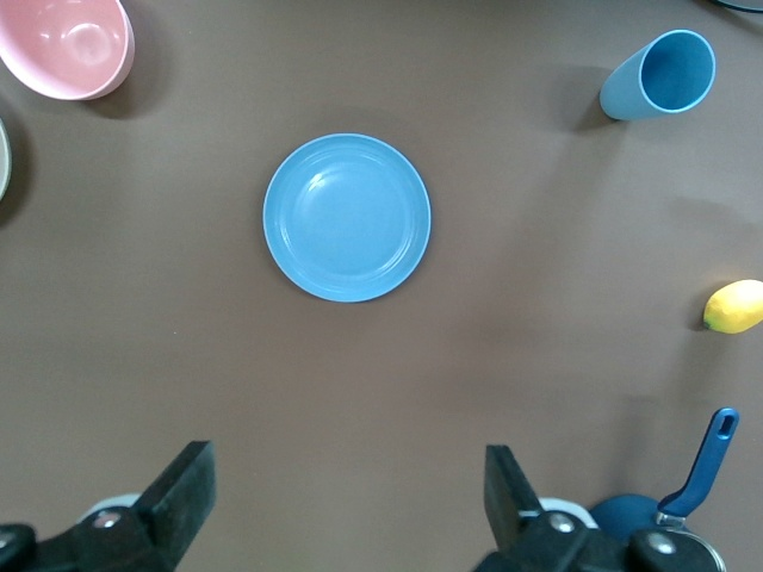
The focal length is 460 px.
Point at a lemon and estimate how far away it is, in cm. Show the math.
Pixel: (733, 308)
Opposite edges: (732, 283), (732, 334)
Span in pixels = 334 - 283 = 51 px
True span ≈ 6.5 cm
Distance from the camera = focal length · true span / span in pixels = 460 · 6.5 / 51 = 58.6 cm
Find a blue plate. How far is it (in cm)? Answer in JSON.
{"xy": [346, 216], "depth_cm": 56.6}
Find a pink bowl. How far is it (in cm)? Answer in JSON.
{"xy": [67, 42], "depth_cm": 51.6}
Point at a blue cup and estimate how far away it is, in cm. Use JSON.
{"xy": [659, 74], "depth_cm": 52.0}
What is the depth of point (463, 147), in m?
0.564
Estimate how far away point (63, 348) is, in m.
0.585
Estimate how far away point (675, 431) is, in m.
0.640
